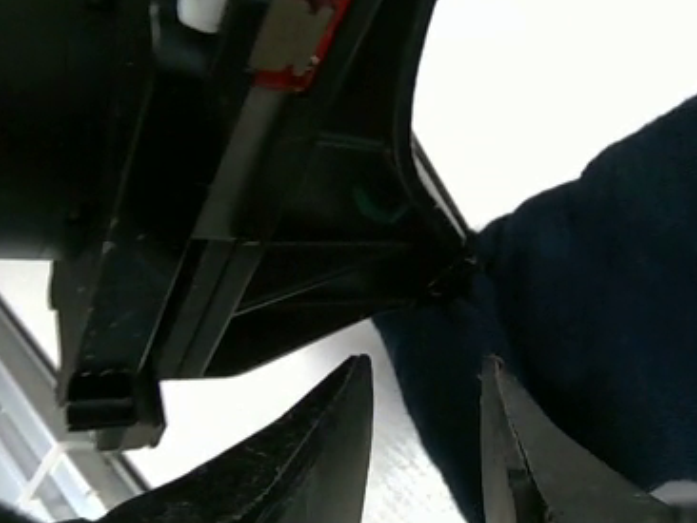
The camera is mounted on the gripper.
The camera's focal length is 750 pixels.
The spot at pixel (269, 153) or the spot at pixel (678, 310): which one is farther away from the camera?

The spot at pixel (678, 310)

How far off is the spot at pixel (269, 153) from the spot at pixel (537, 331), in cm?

10.4 centimeters

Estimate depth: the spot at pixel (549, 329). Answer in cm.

17.9 centimeters

